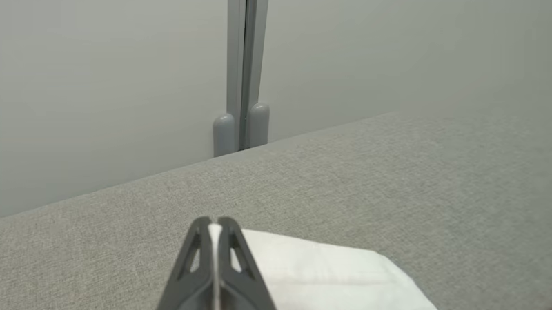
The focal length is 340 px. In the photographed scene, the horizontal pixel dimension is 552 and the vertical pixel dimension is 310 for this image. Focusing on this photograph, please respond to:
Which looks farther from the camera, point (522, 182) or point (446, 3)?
point (446, 3)

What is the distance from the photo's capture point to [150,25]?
433mm

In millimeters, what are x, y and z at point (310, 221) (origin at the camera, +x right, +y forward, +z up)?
(23, 232, -45)

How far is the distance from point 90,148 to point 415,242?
1.437 feet

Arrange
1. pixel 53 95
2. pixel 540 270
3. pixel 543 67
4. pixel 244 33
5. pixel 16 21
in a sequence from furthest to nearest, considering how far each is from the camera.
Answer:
pixel 543 67 → pixel 244 33 → pixel 53 95 → pixel 16 21 → pixel 540 270

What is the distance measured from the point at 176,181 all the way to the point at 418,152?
21.1 centimetres

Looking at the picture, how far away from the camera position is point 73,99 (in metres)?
0.420

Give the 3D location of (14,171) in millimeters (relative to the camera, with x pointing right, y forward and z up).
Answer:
(-361, 417, -19)

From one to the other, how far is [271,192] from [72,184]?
0.375 metres

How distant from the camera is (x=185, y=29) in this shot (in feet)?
1.520

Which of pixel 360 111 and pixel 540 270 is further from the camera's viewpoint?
pixel 360 111

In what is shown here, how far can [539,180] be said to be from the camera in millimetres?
295

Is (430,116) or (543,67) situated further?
(543,67)

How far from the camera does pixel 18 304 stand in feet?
0.526

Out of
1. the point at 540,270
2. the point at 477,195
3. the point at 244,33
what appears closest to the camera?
the point at 540,270

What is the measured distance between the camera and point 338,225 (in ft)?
0.759

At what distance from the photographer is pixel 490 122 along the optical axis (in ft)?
1.249

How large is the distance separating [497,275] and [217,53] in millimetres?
430

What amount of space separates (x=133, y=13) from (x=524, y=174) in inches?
17.09

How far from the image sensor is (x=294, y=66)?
60.4 cm

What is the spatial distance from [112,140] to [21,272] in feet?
1.071

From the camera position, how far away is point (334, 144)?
12.93 inches

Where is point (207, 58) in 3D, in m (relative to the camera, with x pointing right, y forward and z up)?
(-0.101, 0.504, 0.139)
